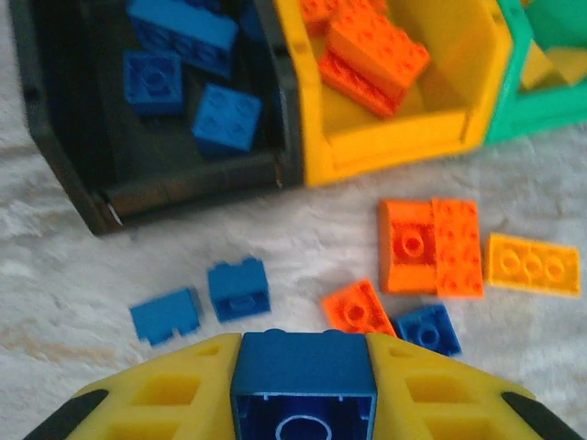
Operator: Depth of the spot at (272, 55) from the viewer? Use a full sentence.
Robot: The depth of the spot at (272, 55) is 172 millimetres.
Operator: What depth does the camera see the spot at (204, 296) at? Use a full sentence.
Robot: The camera sees the spot at (204, 296) at a depth of 223 millimetres.
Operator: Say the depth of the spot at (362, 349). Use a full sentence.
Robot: As far as I can tell, the spot at (362, 349) is 81 millimetres from the camera.
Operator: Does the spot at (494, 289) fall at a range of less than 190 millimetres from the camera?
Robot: No
